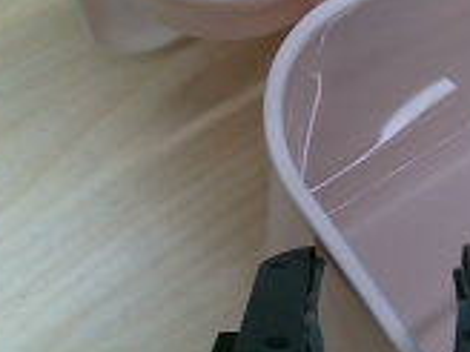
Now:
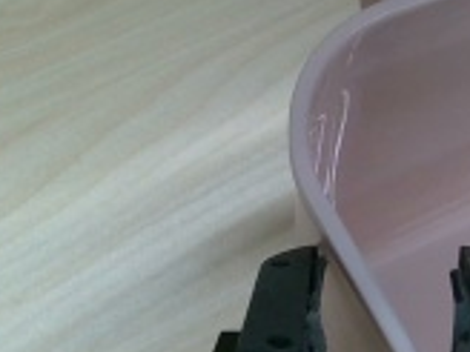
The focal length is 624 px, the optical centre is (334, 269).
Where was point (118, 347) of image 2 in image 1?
[128, 333]
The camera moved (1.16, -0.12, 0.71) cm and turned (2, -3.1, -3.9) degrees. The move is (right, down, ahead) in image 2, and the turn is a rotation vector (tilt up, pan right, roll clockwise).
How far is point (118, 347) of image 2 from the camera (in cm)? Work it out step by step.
Match in image 1: (128, 333)
Lens distortion: small
With the camera's turn undone = (128, 333) rotated by (-2, 3.1, 3.9) degrees = (160, 341)
Shift in x = 160 - 118 = 42 px
Pixels from centre = 160 - 334 = -174 px
Depth = (focal length * move right - pixels from centre * move ahead) / shift = (624 * 1.16 - (-174) * 0.71) / 42 = (723.84 - (-123.54)) / 42 = 847.38 / 42 = 20.2 cm
